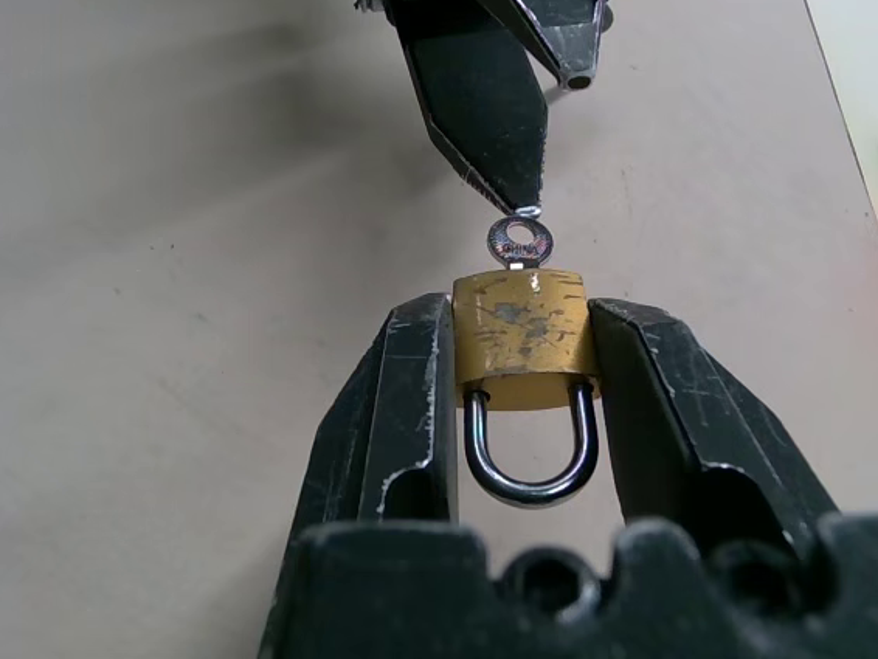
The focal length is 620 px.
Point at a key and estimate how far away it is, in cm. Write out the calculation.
Location: (520, 245)
Edges: (487, 243), (552, 239)
Size in pixels = √((552 − 487)² + (243 − 239)²) = 65 px
Actual size ≈ 1.3 cm
Depth = focal length × actual size / size in pixels = 620 × 1.3 / 65 = 12.4 cm
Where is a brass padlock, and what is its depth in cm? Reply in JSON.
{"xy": [520, 318], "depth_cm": 10.1}
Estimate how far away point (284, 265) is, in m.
0.17
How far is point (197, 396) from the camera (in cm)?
14.4
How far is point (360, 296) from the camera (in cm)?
17.6
